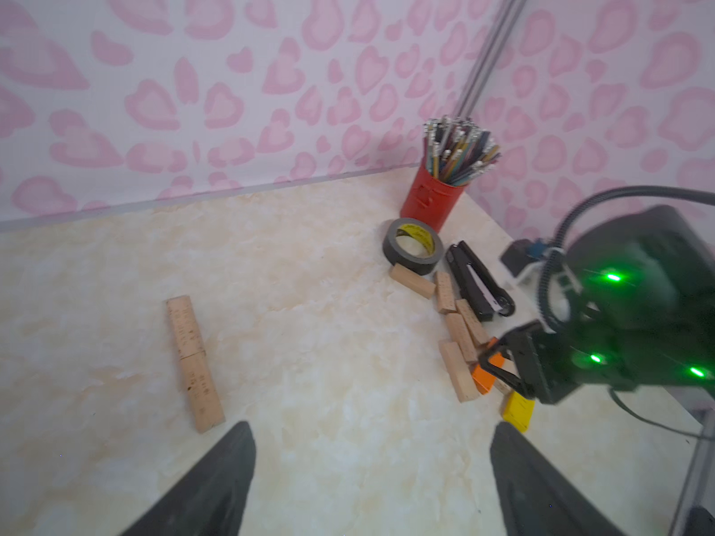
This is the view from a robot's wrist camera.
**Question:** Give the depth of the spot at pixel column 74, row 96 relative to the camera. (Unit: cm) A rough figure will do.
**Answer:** Somewhere near 37 cm.

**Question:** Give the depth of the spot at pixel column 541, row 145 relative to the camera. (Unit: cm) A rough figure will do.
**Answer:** Somewhere near 62 cm.

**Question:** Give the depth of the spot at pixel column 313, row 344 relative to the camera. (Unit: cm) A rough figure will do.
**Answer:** Somewhere near 39 cm.

